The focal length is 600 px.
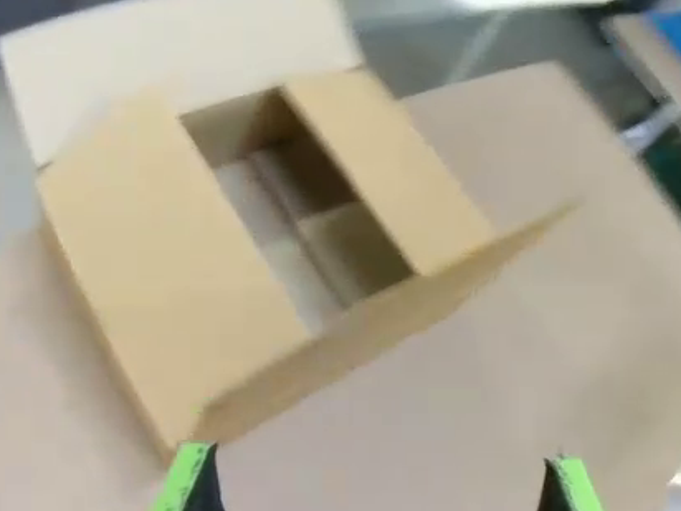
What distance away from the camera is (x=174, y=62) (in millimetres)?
504

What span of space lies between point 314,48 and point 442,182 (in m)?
0.186

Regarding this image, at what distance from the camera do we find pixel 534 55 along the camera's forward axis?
245.1 centimetres

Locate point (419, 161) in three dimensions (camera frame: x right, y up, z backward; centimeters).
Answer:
(7.4, 9.1, -56.5)

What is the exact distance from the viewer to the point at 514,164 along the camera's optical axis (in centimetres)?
77.8

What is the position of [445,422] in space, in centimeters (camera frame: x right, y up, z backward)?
(10.3, -16.2, -56.4)

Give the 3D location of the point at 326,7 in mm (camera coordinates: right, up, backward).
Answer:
(-15, 261, -593)

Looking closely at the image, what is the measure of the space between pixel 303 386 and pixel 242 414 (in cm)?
7.8

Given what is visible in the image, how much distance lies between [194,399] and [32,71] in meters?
0.298

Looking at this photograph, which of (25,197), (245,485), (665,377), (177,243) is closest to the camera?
(177,243)

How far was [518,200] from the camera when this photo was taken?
0.746m

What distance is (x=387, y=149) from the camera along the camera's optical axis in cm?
55.5

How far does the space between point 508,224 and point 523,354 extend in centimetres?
17.2

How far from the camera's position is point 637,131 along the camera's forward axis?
1.591 metres

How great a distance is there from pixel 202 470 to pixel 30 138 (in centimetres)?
40.1

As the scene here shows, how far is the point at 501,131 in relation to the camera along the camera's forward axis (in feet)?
2.632

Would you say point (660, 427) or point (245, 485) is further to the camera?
point (660, 427)

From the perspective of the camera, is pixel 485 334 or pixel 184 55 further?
pixel 485 334

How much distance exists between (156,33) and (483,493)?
53.0 centimetres

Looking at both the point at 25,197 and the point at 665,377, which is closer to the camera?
the point at 665,377

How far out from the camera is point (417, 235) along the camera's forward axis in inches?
20.49

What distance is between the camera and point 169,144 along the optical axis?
0.419m

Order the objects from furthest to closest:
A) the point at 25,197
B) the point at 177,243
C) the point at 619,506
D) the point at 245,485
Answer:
1. the point at 25,197
2. the point at 619,506
3. the point at 245,485
4. the point at 177,243
